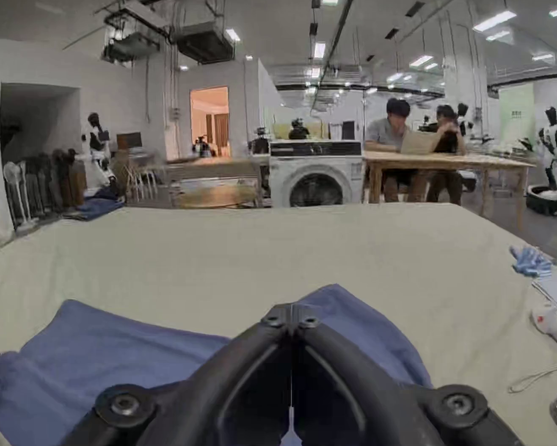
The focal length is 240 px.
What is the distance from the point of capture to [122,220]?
36.36 inches

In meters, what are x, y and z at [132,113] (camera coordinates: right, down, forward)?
(-3.722, -2.640, 4.933)

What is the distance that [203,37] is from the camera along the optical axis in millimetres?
4035

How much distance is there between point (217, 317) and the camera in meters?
0.402

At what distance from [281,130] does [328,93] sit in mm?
2266

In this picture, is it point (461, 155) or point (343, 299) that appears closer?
point (343, 299)

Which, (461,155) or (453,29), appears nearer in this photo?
(461,155)

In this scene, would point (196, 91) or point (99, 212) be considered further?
point (196, 91)

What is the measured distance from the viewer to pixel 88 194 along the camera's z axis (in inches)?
118.98

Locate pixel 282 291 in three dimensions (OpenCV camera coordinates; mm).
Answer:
(6, 138, 472)

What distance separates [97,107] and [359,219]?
5.688 metres

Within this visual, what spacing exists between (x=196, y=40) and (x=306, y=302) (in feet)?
19.160

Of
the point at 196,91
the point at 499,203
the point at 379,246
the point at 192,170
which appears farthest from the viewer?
the point at 196,91

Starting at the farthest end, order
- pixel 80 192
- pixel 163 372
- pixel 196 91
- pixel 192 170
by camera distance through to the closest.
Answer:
pixel 196 91 → pixel 80 192 → pixel 192 170 → pixel 163 372

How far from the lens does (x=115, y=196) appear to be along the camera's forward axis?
3.200m

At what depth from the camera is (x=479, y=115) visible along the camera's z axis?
4.330 metres

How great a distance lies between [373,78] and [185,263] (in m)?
9.117

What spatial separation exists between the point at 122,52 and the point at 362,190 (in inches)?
245.01

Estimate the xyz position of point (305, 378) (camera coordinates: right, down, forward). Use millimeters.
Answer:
(10, 63, 85)

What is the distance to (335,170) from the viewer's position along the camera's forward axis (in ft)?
4.690

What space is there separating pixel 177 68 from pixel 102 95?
2.357 m

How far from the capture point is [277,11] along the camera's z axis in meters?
5.551

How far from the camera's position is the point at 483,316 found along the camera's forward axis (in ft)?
1.020
